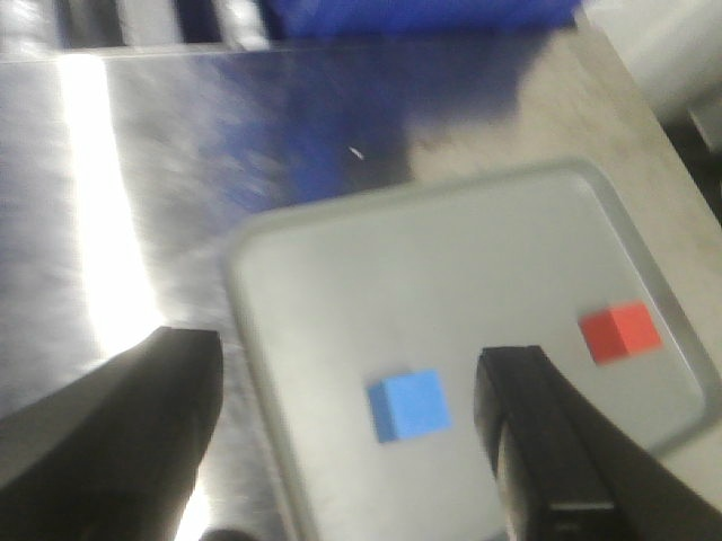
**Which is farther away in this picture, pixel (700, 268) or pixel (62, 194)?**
My answer is pixel (700, 268).

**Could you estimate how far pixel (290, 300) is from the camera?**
Its depth is about 37cm.

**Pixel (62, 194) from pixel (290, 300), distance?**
16cm

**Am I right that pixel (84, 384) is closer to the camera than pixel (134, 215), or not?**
Yep.

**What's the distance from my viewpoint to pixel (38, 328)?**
Around 31cm.

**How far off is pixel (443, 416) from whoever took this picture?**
Depth: 33cm.

